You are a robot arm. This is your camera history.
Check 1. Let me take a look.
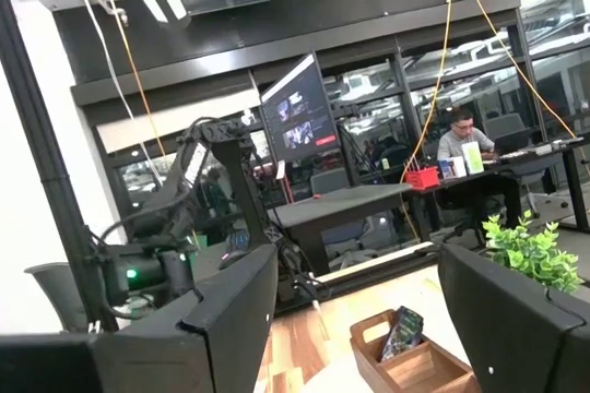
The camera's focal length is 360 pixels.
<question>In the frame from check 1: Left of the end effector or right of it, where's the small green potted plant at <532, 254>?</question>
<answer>Right.</answer>
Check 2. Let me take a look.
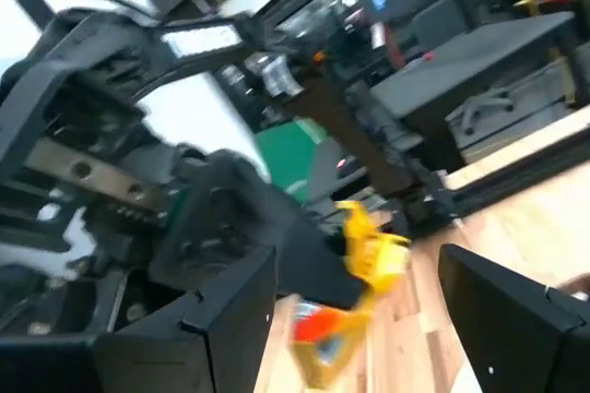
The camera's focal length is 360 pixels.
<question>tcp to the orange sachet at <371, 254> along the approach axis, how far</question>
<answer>3.0 centimeters.</answer>
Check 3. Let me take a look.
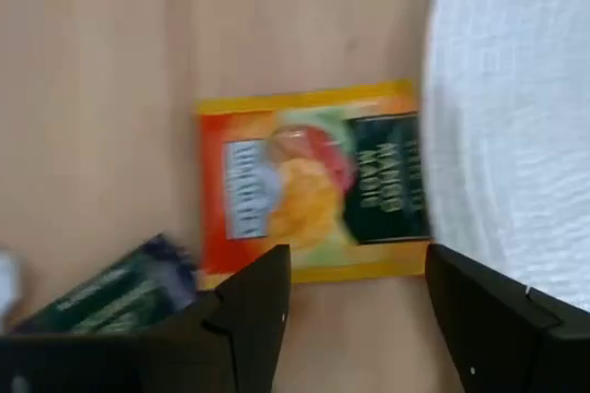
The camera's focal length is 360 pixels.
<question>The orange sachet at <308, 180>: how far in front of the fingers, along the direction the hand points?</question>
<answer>2.4 centimeters.</answer>
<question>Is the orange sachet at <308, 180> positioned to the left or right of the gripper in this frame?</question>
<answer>Left.</answer>
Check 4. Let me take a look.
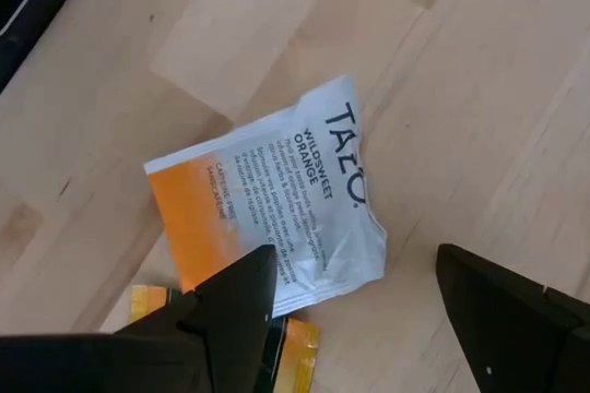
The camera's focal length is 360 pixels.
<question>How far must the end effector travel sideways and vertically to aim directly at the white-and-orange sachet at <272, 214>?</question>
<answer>3.1 centimeters left, 0.7 centimeters up.</answer>
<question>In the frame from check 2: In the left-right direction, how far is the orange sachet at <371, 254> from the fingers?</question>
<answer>0.4 centimeters right.</answer>
